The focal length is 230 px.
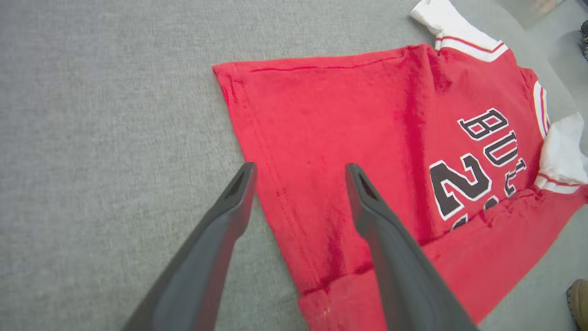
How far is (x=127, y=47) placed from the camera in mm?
155

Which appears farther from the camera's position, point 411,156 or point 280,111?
point 411,156

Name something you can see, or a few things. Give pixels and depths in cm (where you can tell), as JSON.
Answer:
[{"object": "shoe", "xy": [579, 301]}, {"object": "garment", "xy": [348, 137], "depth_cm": 17.9}]

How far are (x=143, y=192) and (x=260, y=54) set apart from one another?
0.13 meters

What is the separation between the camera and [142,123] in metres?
0.14

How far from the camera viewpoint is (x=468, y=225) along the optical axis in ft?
0.60

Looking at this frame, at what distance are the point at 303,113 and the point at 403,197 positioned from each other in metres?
0.10

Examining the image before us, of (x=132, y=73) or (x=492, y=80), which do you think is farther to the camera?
(x=492, y=80)

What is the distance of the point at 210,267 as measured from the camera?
0.207 feet

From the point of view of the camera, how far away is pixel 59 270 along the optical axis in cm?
10.7

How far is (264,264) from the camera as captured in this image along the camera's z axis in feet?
0.44

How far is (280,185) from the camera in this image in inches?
5.91

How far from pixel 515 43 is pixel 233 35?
48.4cm

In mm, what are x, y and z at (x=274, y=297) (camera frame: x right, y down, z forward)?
(-11, 83, 132)

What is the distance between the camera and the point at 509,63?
11.38 inches

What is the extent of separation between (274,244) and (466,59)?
28.8 centimetres

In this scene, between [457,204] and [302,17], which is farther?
[302,17]

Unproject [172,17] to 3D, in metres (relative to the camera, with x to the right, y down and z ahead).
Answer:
(-0.097, -0.113, 0.175)
